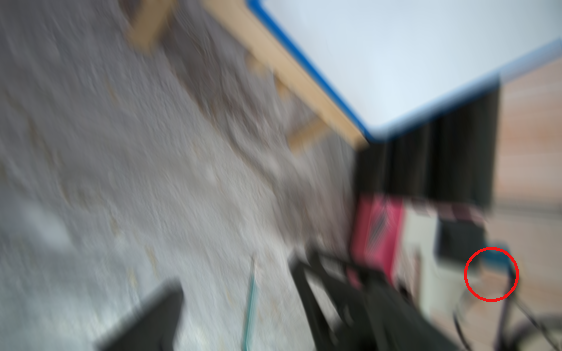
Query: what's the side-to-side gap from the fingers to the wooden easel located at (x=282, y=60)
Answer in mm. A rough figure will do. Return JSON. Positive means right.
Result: {"right_mm": 4}
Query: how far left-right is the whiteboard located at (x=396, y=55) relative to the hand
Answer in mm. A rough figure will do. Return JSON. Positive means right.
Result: {"right_mm": 85}
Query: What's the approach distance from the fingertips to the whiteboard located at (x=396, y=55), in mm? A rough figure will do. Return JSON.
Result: {"value_mm": 98}
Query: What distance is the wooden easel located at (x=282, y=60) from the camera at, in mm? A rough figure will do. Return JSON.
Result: {"value_mm": 134}
